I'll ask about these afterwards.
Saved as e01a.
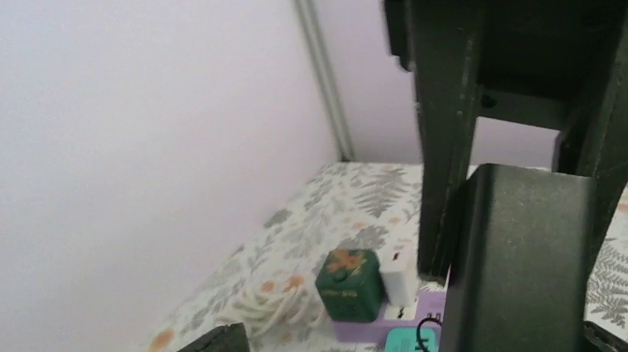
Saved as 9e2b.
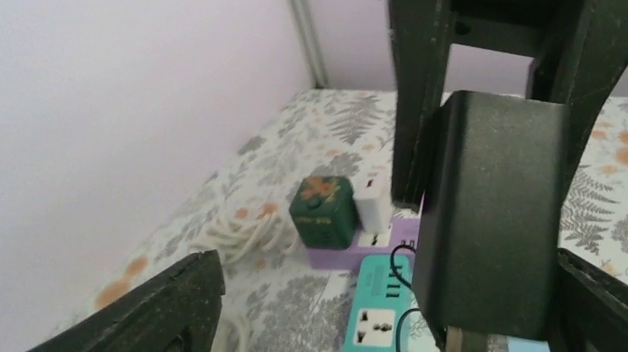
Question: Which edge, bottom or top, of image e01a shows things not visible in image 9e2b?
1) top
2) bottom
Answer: 1

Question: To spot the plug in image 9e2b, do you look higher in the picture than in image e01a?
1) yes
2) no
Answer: 1

